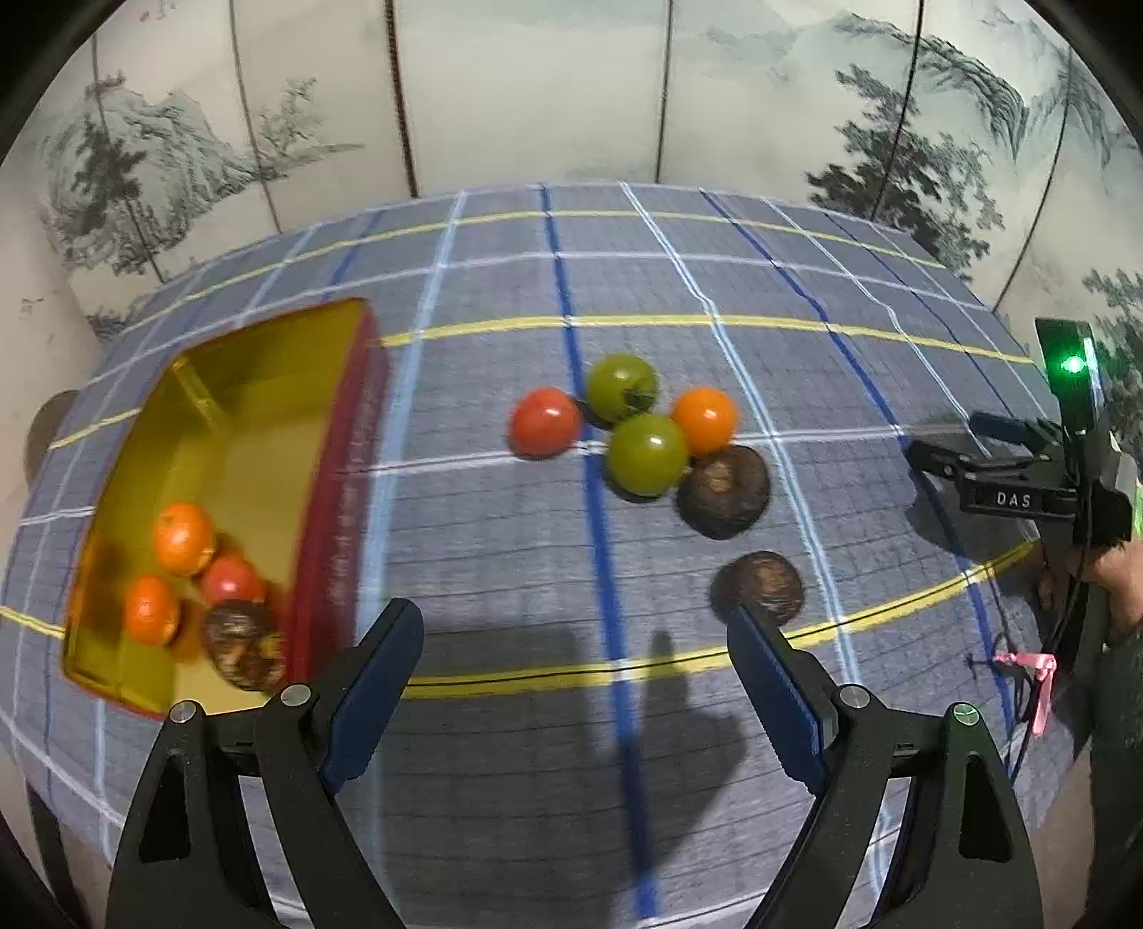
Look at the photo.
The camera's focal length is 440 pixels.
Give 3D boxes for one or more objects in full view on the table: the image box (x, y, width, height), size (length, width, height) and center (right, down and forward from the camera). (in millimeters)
1. green tomato: [607, 413, 82, 84], [33, 26, 33], [33, 0, 193] mm

